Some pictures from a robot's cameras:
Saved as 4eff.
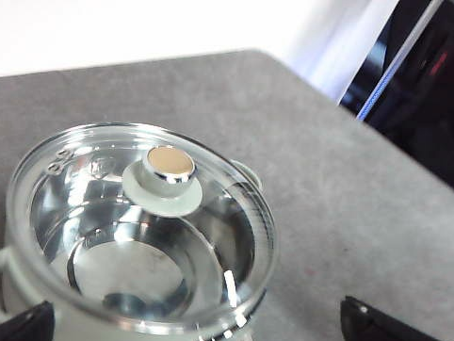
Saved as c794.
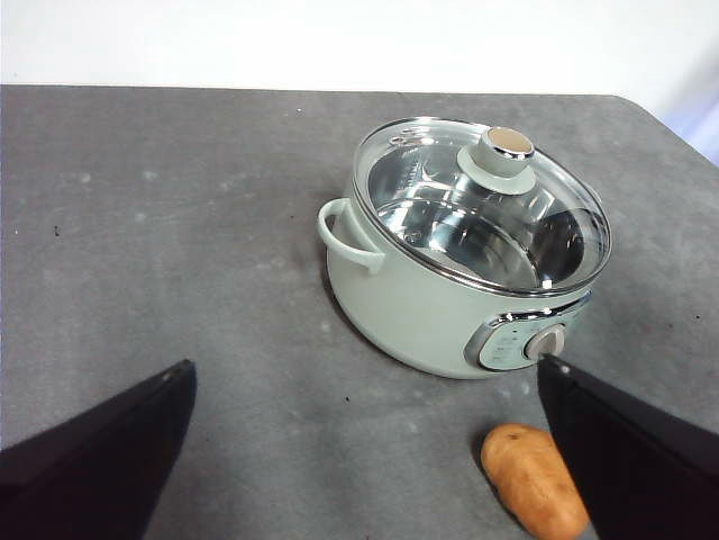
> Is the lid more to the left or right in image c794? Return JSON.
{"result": "right"}
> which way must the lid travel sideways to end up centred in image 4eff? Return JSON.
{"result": "right"}
